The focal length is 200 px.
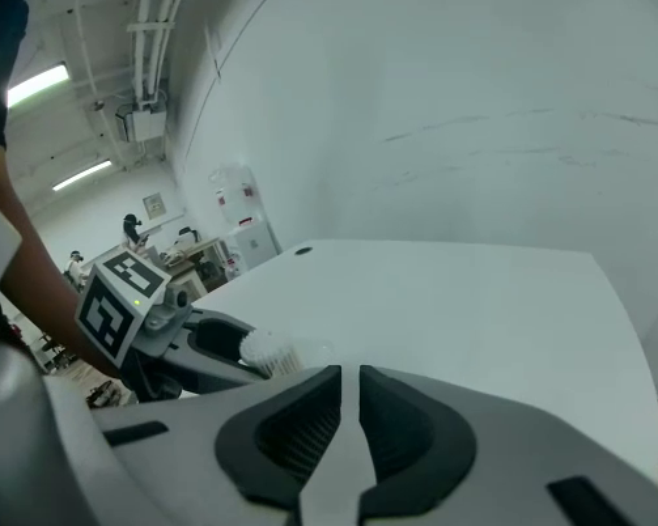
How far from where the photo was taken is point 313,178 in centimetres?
97.4

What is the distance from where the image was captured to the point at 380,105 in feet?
1.877

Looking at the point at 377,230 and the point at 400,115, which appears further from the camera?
the point at 377,230

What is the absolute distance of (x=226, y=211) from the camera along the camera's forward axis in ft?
4.621

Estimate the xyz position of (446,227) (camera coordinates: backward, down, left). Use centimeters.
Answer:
(-61.1, -12.8, -40.6)

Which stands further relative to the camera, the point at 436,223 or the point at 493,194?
the point at 436,223

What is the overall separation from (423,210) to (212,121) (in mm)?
2049

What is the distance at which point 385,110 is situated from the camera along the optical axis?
572 mm

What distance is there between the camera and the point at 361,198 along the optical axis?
823 mm

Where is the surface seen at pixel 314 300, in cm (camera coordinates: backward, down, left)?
(-40.7, 7.7, 3.0)

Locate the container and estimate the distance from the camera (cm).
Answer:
(268, 348), 17.7 cm

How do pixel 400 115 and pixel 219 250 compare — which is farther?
pixel 219 250

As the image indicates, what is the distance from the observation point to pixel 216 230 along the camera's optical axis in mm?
3057

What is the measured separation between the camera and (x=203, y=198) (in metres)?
2.766

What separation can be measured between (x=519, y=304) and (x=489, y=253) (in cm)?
17.0

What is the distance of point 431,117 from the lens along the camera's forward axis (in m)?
0.483

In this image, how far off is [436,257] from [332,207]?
0.660 m

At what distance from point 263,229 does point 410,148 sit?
1238 millimetres
